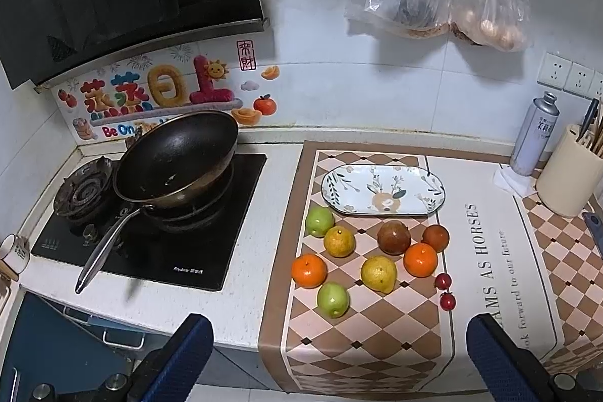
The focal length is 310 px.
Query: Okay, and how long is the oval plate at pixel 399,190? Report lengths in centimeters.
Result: Best guess, 28.3cm.
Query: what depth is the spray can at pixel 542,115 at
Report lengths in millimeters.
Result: The spray can at pixel 542,115 sits about 615mm away.
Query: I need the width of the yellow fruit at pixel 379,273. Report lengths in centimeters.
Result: Looks like 6.2cm.
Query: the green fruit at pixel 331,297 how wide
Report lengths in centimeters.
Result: About 5.5cm across.
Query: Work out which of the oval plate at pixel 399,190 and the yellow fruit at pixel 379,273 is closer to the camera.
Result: The yellow fruit, I think.
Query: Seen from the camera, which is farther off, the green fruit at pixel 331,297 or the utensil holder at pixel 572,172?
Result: The utensil holder lies farther out.
